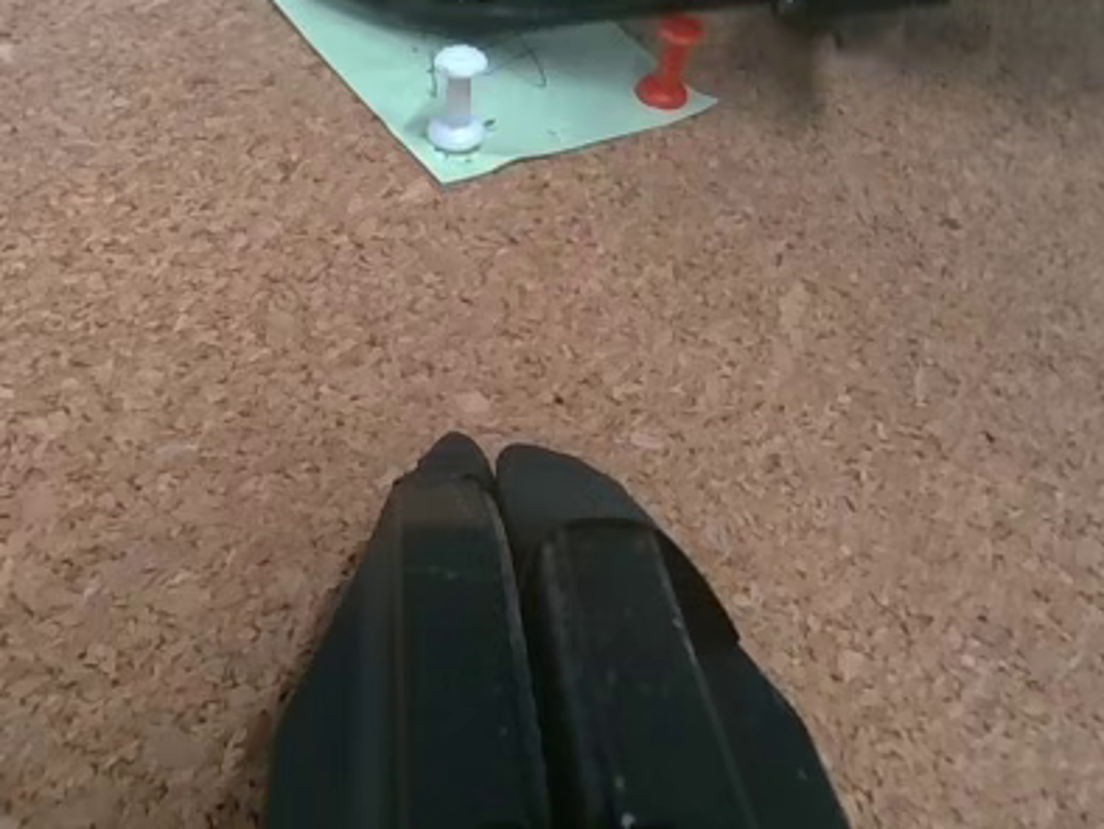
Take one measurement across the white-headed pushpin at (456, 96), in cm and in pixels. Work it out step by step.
Real size ≈ 1.4 cm
Endpoints: (454, 152), (458, 46)
Size in the image = √((458 − 454)² + (152 − 46)²) = 106 px
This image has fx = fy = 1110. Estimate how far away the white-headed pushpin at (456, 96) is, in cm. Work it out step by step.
Depth = focal length × real size / size in the image = 1110 × 1.4 / 106 = 14.7 cm
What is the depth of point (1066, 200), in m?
0.159
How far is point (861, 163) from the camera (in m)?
0.158
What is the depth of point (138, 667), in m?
0.092
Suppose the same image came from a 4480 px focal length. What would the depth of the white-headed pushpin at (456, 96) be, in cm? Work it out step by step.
Depth = focal length × real size / size in the image = 4480 × 1.4 / 106 = 59.2 cm
